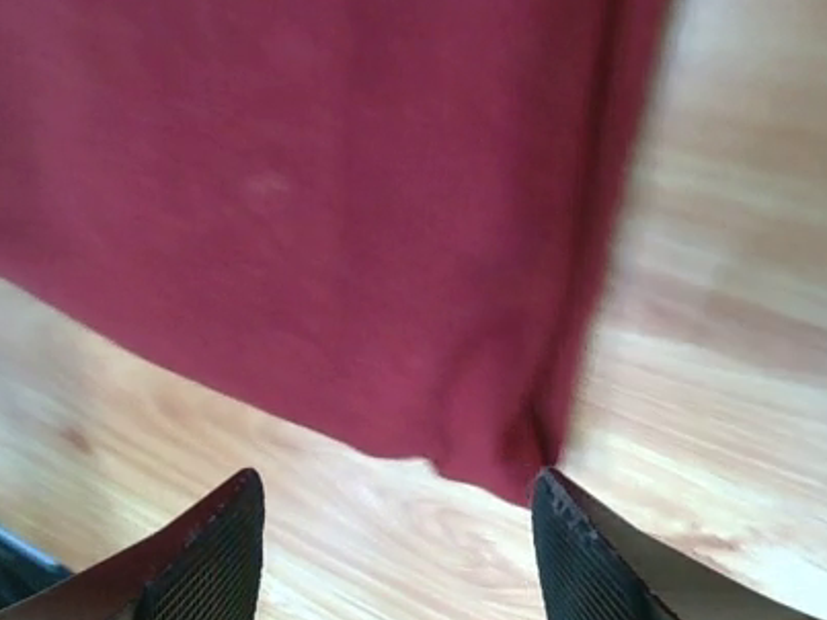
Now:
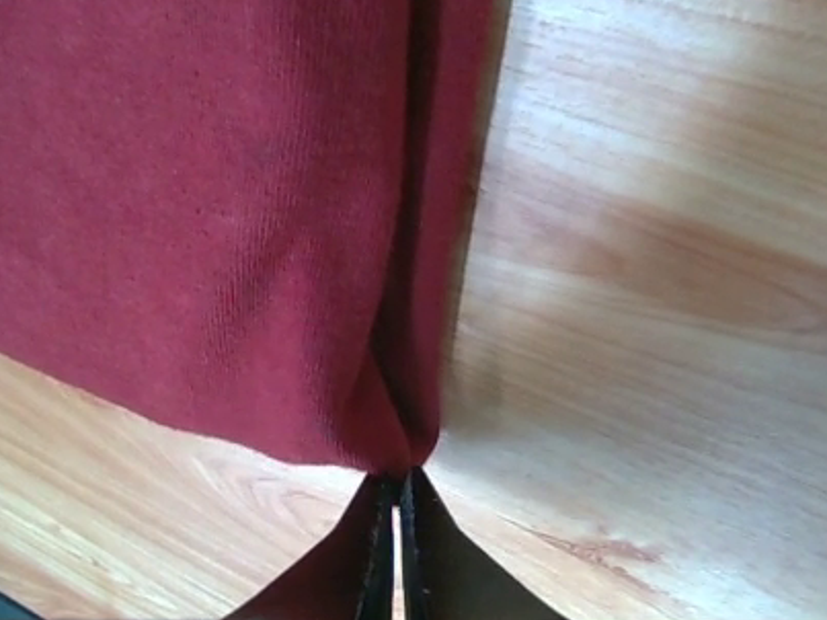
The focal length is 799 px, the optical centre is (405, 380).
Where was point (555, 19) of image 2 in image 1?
[663, 182]
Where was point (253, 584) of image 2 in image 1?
[399, 593]
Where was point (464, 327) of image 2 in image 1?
[594, 378]
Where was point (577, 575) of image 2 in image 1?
hidden
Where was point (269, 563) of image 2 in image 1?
[418, 574]
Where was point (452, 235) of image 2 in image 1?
[588, 315]
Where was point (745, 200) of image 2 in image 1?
[788, 291]
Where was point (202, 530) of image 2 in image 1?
[360, 548]
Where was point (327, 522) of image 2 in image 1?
[472, 534]
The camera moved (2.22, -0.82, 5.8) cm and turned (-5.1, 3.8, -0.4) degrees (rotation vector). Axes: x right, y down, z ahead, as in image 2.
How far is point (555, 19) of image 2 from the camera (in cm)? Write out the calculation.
Match in image 1: (663, 182)
Lens distortion: small
With the camera's turn undone = (663, 182) rotated by (5.1, -3.8, 0.4) degrees = (613, 111)
Shift in y = 111 - 19 = 92 px
Pixels from centre = 111 - 380 = -269 px
Depth = (focal length · move down - pixels from centre · move ahead) / shift = (799 · (-0.82) - (-269) · 5.8) / 92 = (-655.18 - (-1560.2)) / 92 = 905.02 / 92 = 9.8 cm
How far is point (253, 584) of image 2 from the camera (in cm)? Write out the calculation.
Match in image 1: (399, 593)
Lens distortion: small
With the camera's turn undone = (399, 593) rotated by (5.1, -3.8, 0.4) degrees = (345, 519)
Shift in x = 345 - 253 = 92 px
Pixels from centre = 345 - 405 = -60 px
Depth = (focal length · move right - pixels from centre · move ahead) / shift = (799 · 2.22 - (-60) · 5.8) / 92 = (1773.78 - (-348)) / 92 = 2121.78 / 92 = 23.1 cm
